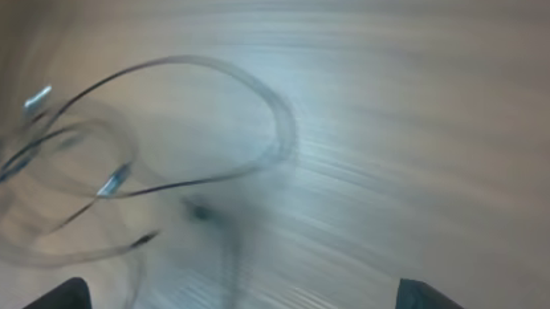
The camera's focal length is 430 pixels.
From the viewpoint of this photo, pixel (x=541, y=281) is 12.6 inches away.
Judging by eye, pixel (x=92, y=92) is 25.9 inches from the camera.
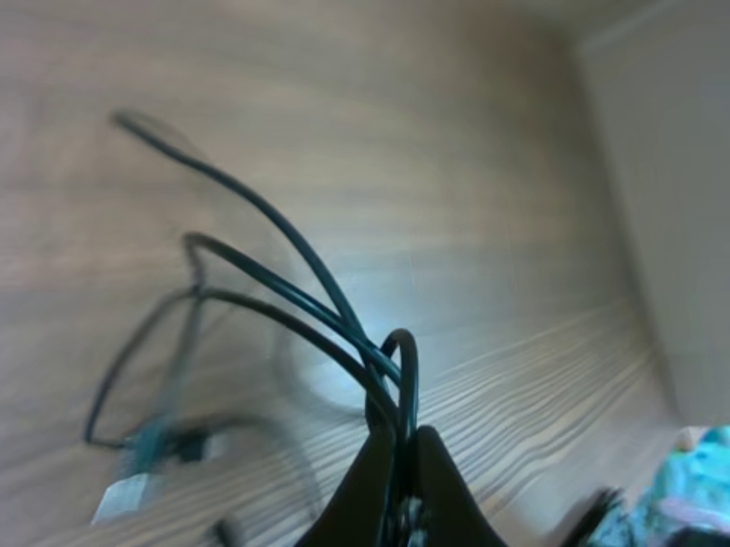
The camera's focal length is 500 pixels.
From the viewpoint of this photo, pixel (x=488, y=421) is 18.9 inches away.
Judging by eye, pixel (x=269, y=518) is 12.2 inches from the camera.
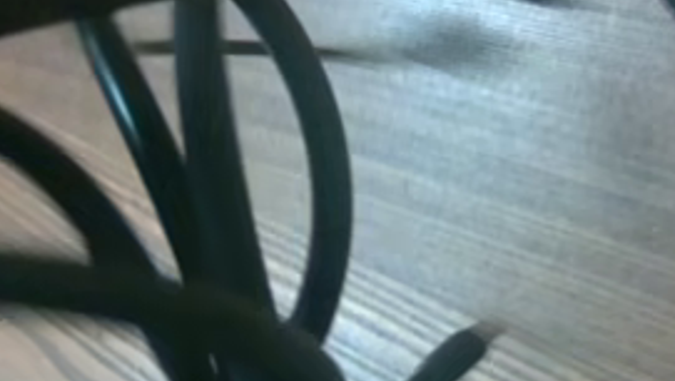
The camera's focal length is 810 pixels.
From the viewpoint of this photo, pixel (x=290, y=217) is 12.7 inches away.
Judging by eye, pixel (x=506, y=31) is 10.4 inches from the camera.
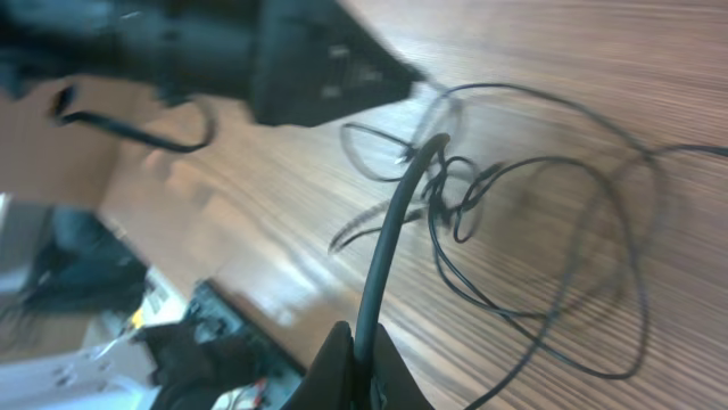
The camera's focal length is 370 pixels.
From the viewpoint of this photo, pixel (x=501, y=121) is 14.0 inches away.
Judging by eye, pixel (x=267, y=292) is 19.2 inches from the camera.
